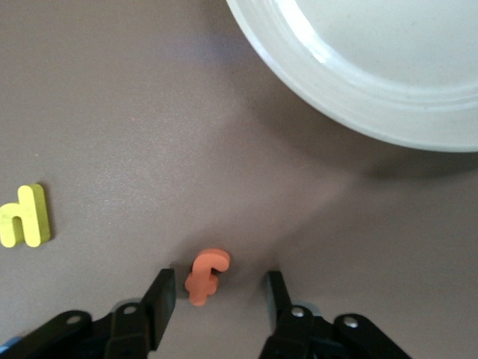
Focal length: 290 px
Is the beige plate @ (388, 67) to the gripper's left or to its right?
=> right
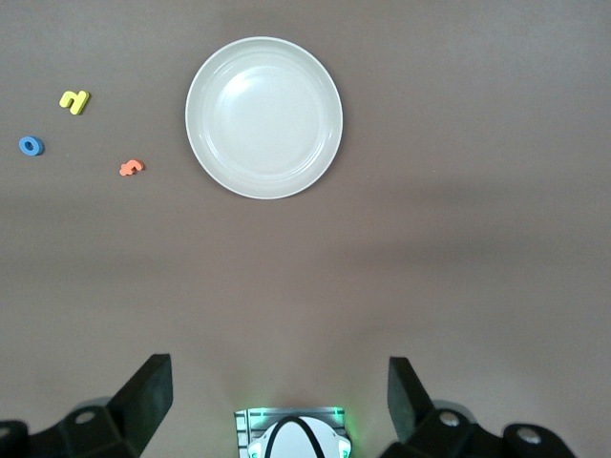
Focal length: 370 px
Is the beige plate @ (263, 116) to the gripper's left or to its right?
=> left
